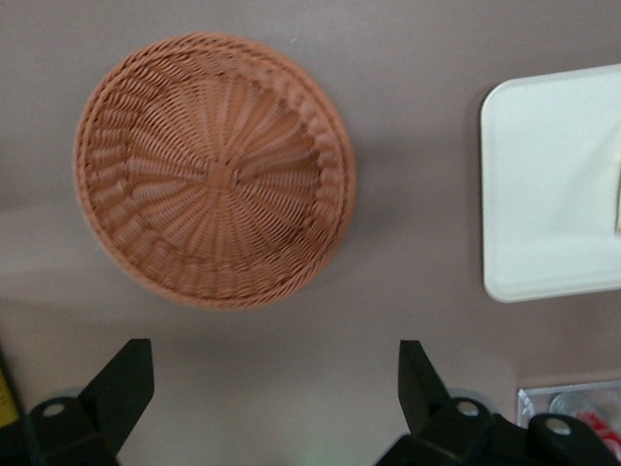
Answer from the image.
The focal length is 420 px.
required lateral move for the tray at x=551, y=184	Right.
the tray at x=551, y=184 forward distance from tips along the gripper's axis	32.7 centimeters.
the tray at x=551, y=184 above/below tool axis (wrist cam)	Up 3.1 centimeters.
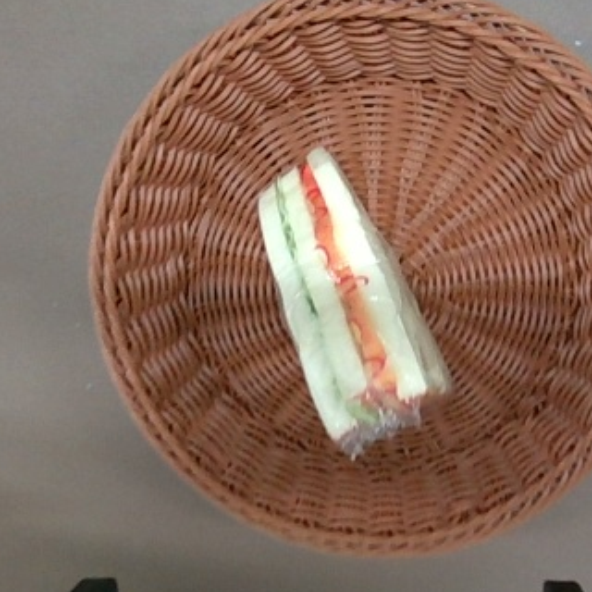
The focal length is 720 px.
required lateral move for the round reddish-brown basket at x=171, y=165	Left.
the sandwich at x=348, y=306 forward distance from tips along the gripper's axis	16.4 centimeters.
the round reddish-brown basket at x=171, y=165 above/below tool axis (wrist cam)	Up 11.7 centimeters.
